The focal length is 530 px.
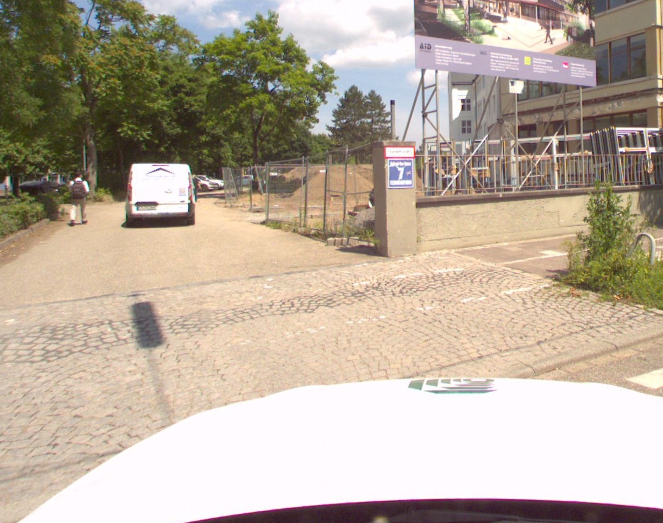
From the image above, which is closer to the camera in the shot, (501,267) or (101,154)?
(501,267)

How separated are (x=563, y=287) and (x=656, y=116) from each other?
77.3 feet

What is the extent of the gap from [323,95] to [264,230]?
22331mm

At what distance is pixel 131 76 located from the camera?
1366 inches

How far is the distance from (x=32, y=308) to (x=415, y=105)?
7.25 m

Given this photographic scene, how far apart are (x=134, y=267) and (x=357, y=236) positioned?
161 inches

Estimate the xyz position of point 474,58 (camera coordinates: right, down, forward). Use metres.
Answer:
(2.89, -4.03, 9.92)

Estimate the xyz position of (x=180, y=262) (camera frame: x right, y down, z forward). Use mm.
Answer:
(-2492, -46, 10010)

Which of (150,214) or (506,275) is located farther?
(150,214)

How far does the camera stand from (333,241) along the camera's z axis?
36.2ft

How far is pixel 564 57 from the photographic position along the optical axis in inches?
422

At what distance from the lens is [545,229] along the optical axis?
1040cm

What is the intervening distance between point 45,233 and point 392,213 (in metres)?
12.0

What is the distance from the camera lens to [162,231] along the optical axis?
1678 cm

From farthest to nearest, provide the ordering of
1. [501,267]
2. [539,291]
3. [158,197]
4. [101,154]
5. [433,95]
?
[101,154], [158,197], [433,95], [501,267], [539,291]

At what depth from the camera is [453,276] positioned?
7.39m

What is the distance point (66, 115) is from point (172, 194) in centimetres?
482

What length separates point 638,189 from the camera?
11262mm

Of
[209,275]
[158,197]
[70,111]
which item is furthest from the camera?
[70,111]

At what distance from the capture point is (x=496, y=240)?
996 cm

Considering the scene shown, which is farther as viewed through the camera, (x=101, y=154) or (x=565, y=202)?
(x=101, y=154)

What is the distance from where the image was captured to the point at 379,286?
7.16 m

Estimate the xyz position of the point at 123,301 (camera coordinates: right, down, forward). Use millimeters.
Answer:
(-2395, 418, 7210)
